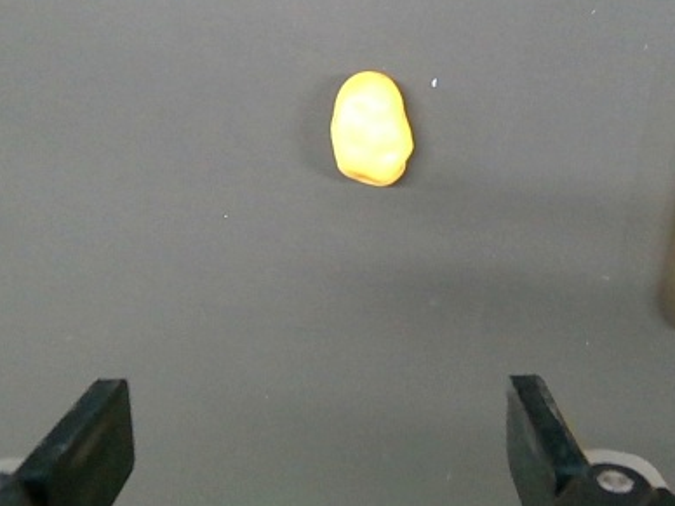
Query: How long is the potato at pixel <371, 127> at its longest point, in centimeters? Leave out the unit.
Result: 9.7
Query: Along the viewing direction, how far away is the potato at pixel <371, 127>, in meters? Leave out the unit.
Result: 0.537
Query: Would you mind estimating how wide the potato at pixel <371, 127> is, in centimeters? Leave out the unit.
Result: 6.6
